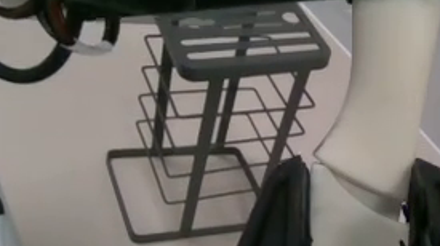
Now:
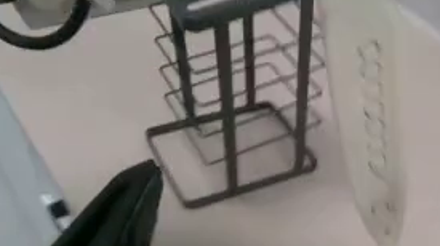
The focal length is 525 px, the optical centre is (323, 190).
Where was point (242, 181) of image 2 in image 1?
[196, 225]
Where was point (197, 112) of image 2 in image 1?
[165, 143]
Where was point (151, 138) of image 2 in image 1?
[111, 160]
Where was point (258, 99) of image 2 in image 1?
[227, 144]
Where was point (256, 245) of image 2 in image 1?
out of view
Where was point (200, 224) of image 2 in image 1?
out of view
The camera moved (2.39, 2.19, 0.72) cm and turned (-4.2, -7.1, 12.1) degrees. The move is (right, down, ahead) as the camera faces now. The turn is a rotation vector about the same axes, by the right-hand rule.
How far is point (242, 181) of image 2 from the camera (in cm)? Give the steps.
Same point in image 1: (196, 225)
Lens distortion: small
Corrected for the turn = (196, 225) rotated by (4.2, 7.1, -12.1) degrees = (269, 205)
Disparity in x = 269 - 242 = 27 px
Pixels from centre = 269 - 323 = -54 px
Depth = (focal length * move right - pixels from centre * move ahead) / disparity = (525 * 2.39 - (-54) * 0.72) / 27 = (1254.75 - (-38.88)) / 27 = 1293.63 / 27 = 47.9 cm
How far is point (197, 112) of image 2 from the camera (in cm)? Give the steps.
Same point in image 1: (165, 143)
Lens distortion: small
Corrected for the turn = (165, 143) rotated by (4.2, 7.1, -12.1) degrees = (222, 133)
Disparity in x = 222 - 197 = 25 px
Pixels from centre = 222 - 323 = -101 px
Depth = (focal length * move right - pixels from centre * move ahead) / disparity = (525 * 2.39 - (-101) * 0.72) / 25 = (1254.75 - (-72.72)) / 25 = 1327.47 / 25 = 53.1 cm
